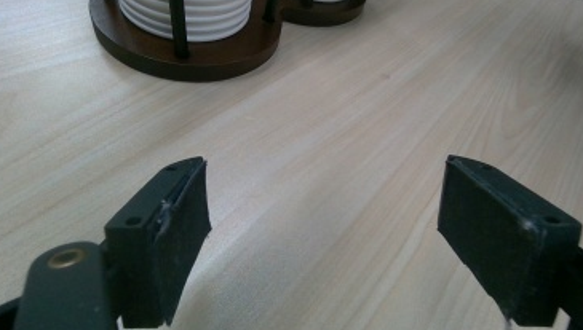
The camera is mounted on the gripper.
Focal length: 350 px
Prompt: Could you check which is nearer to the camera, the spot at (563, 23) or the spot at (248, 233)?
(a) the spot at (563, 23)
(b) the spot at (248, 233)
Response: (b)

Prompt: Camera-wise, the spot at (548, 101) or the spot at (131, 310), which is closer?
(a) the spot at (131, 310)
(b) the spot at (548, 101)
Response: (a)

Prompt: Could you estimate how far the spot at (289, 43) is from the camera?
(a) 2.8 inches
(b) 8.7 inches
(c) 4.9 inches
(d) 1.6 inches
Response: (b)

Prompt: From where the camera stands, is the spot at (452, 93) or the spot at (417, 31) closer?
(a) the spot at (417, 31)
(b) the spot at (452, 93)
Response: (b)

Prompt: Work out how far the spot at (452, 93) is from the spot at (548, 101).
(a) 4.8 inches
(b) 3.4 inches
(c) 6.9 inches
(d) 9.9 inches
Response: (b)

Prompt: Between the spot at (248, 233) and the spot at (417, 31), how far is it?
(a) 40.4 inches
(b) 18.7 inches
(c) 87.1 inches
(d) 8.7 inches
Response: (d)

